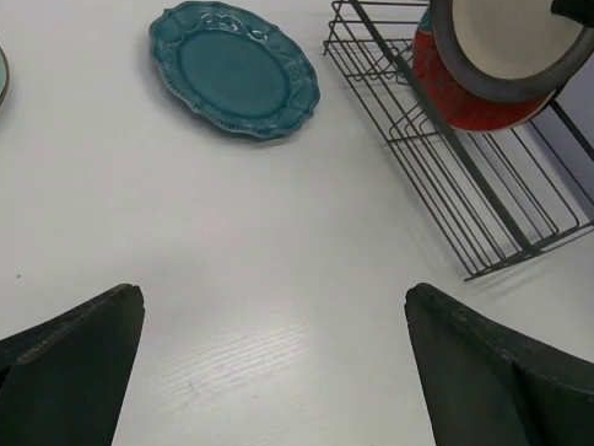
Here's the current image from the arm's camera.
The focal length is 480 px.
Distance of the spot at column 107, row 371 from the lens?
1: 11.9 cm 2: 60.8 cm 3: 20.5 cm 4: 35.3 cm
1
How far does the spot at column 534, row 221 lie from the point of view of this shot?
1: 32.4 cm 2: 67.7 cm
2
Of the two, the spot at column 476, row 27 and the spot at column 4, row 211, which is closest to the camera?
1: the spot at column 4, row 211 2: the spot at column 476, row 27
1
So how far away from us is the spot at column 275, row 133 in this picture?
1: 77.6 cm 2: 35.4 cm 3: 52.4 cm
3
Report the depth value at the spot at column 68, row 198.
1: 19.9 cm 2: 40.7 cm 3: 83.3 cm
2
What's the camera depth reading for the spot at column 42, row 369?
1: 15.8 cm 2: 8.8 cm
2
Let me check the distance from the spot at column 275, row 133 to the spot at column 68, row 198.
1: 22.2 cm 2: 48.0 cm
1
